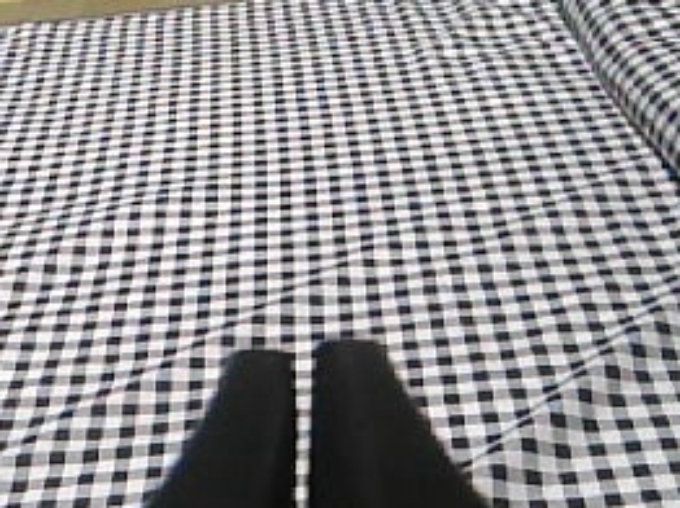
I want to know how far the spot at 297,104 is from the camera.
approximately 122.0cm
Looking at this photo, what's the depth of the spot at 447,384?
approximately 84.3cm
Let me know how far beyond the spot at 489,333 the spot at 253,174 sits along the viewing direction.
approximately 23.1cm
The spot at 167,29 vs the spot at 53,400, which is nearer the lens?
the spot at 53,400
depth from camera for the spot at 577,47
approximately 125.0cm
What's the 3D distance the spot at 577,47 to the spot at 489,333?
approximately 46.6cm
